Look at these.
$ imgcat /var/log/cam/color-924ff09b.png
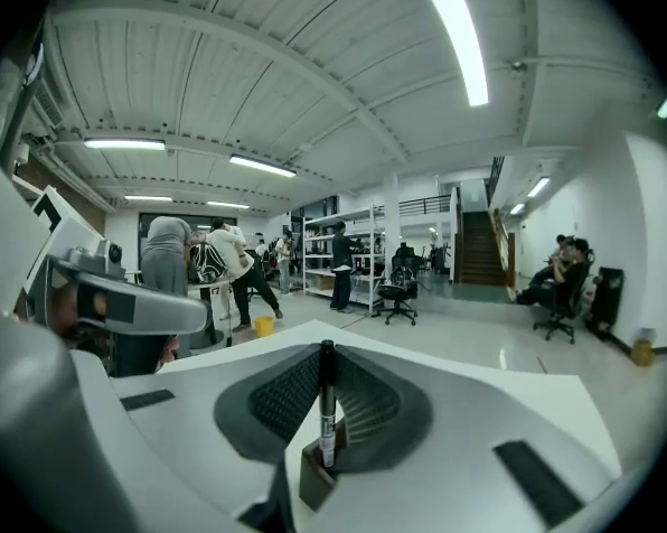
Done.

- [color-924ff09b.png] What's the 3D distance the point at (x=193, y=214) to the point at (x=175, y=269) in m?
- About 5.27m.
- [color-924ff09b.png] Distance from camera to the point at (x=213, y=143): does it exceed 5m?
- No.
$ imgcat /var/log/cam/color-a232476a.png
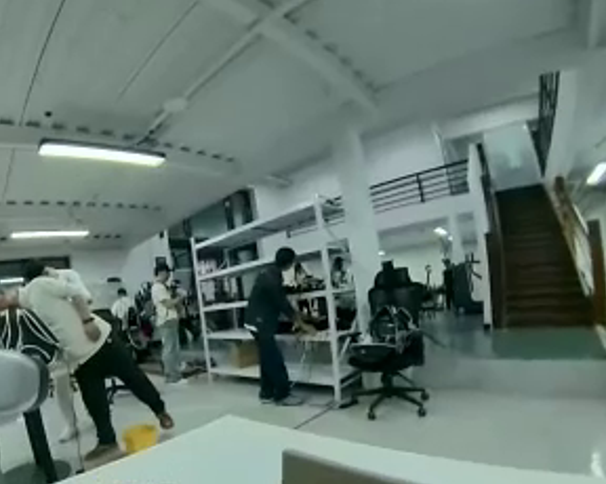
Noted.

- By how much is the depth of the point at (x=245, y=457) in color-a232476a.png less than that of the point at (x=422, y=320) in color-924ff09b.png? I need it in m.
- 2.02m.
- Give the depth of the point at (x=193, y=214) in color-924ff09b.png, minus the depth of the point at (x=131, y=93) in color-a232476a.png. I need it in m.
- 2.07m.
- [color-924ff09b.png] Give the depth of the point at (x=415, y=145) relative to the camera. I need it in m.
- About 2.34m.
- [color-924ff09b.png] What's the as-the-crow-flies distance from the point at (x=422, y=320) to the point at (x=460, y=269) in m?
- About 2.41m.
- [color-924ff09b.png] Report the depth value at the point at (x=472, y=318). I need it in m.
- About 2.24m.
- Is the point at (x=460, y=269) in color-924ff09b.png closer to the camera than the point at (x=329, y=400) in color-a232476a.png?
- No.
